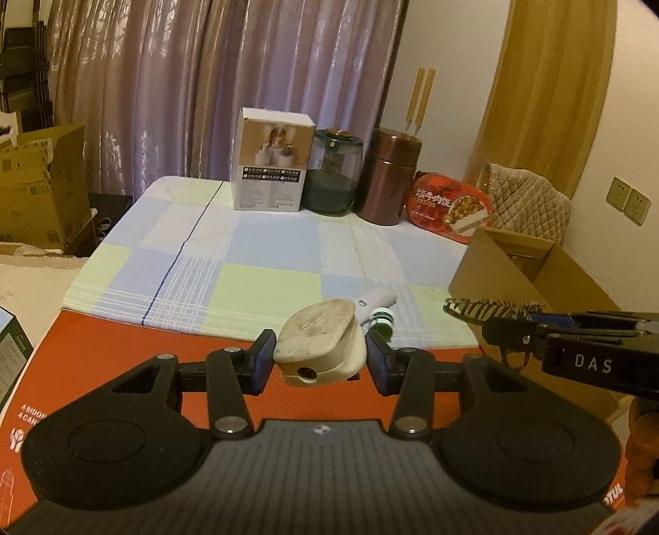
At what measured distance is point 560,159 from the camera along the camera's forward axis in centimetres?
71.7

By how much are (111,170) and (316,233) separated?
1.424 metres

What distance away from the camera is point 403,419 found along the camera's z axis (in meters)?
0.063

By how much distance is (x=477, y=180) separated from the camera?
28.46 inches

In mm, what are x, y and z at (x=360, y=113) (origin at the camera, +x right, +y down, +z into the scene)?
(184, -728, 1368)

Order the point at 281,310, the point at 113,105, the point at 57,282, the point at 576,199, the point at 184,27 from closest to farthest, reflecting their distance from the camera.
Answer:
the point at 281,310 → the point at 57,282 → the point at 576,199 → the point at 184,27 → the point at 113,105

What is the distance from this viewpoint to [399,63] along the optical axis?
113.5cm

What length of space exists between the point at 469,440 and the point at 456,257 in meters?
0.605

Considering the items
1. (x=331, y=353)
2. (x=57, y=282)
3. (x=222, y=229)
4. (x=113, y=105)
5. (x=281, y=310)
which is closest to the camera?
(x=331, y=353)

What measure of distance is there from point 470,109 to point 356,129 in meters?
0.797

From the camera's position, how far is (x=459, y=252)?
0.618 metres

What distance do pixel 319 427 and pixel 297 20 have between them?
58.86 inches

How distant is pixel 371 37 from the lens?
3.793ft

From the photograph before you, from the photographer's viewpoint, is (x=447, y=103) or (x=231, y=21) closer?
(x=447, y=103)

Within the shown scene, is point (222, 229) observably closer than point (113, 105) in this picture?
Yes

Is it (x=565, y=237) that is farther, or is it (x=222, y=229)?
(x=565, y=237)

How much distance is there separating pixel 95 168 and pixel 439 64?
1694 mm

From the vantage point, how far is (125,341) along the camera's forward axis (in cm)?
28.7

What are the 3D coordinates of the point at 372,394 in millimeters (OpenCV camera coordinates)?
(54, 140, 307)

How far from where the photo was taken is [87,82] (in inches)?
39.37

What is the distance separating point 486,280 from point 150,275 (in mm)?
469

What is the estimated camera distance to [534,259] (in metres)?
0.474

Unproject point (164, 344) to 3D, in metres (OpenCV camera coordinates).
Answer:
(-0.175, 0.090, 0.302)
